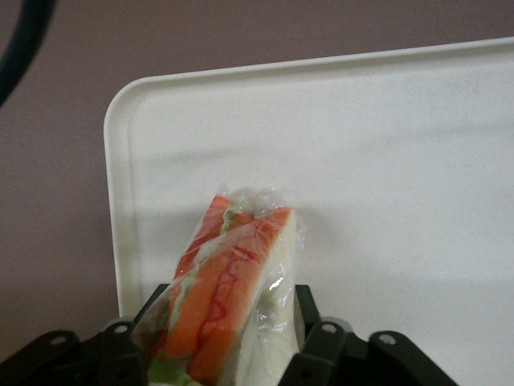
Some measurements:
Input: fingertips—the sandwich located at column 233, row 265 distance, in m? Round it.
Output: Estimated at 0.03 metres.
